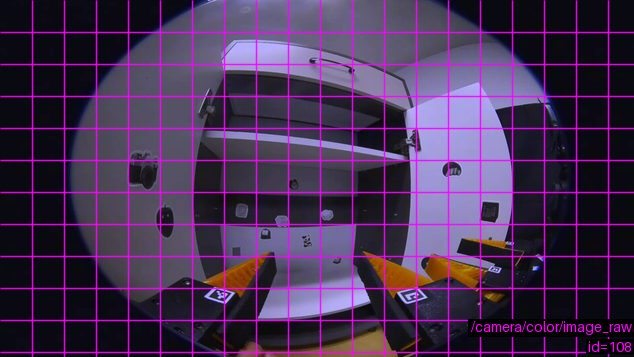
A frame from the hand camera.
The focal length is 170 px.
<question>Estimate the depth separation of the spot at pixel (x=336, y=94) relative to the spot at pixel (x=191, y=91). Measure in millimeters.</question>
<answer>~183 millimetres.</answer>
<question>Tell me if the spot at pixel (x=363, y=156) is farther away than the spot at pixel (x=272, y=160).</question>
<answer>No.</answer>
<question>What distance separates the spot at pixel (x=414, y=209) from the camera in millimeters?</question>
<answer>~329 millimetres.</answer>
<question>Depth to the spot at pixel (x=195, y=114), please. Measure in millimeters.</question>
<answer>~181 millimetres.</answer>
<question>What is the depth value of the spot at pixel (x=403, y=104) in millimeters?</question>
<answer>~346 millimetres.</answer>
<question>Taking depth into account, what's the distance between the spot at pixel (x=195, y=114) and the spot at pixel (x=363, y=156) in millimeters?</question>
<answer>~323 millimetres.</answer>
